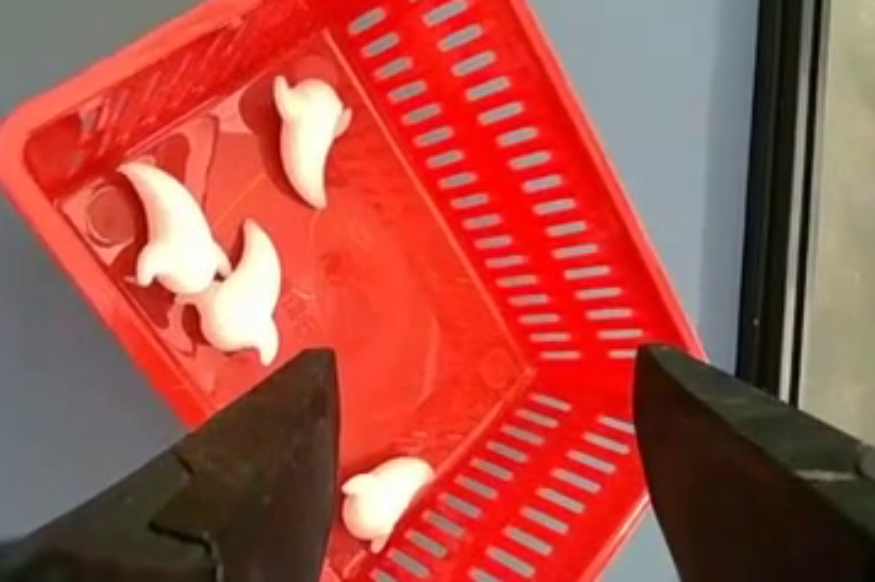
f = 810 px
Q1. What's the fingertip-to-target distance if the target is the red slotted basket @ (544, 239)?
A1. Approx. 11.3 centimeters

